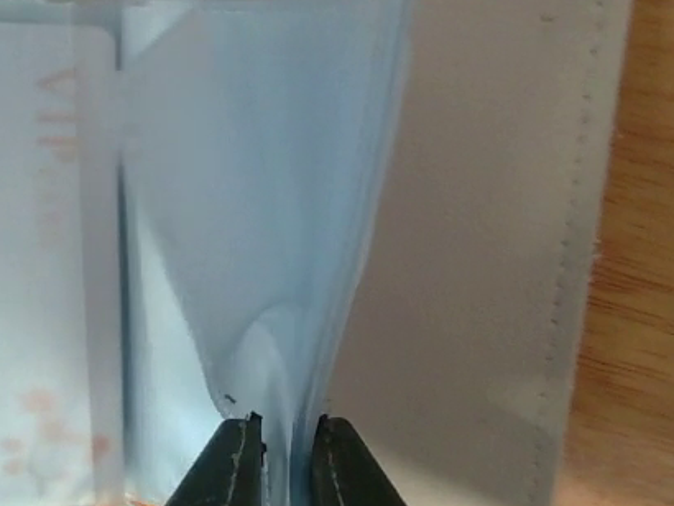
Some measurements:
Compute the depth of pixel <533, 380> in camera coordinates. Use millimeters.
around 108 mm
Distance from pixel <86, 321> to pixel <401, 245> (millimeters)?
around 57 mm
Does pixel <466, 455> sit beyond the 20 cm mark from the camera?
no
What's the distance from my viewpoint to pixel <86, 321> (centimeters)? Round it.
around 11 cm
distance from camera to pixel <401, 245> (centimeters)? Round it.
around 11 cm
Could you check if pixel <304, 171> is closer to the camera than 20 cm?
yes
